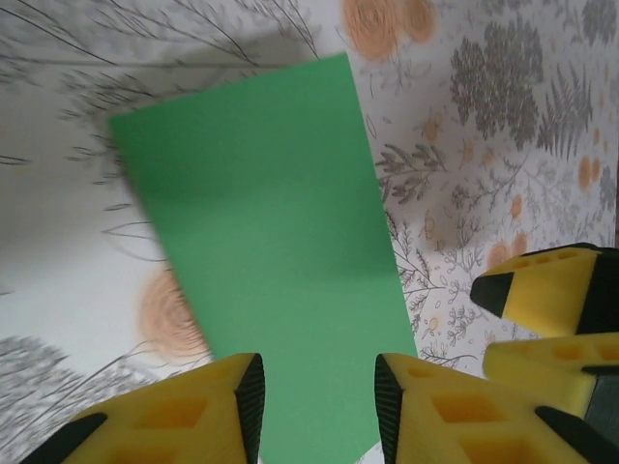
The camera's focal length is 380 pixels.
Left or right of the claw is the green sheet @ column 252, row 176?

Left

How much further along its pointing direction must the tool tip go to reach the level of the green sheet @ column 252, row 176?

7.5 cm

